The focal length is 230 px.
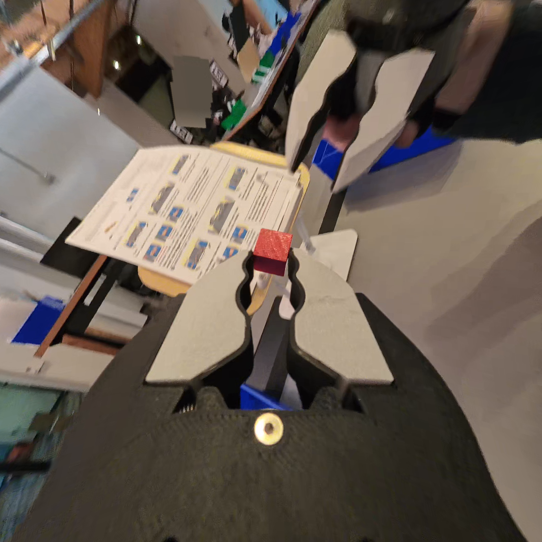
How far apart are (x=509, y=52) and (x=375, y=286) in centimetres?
31.3

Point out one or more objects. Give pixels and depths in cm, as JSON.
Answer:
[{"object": "small red cube", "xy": [272, 249], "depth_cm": 13.4}]

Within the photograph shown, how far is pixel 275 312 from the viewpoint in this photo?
1.892 feet

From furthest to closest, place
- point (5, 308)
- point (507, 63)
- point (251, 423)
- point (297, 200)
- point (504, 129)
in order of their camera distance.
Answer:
point (5, 308), point (297, 200), point (504, 129), point (507, 63), point (251, 423)

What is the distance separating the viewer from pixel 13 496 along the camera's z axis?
12.888ft

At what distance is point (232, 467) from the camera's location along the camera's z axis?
0.142ft

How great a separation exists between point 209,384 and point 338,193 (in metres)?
0.639

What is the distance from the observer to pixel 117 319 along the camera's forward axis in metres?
3.310

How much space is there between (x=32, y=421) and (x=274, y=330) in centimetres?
650.1

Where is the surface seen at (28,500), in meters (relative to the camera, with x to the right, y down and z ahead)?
(-3.715, 3.517, 3.478)

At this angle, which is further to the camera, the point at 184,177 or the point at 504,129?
the point at 184,177

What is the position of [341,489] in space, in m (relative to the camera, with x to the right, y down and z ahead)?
(0.013, 0.039, 0.041)

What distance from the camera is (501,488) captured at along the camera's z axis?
8.83 inches

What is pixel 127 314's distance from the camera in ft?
11.124

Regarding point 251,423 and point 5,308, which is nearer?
point 251,423

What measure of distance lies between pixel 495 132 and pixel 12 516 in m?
6.631

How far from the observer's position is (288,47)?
91.57 inches

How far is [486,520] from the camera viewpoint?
0.133 feet
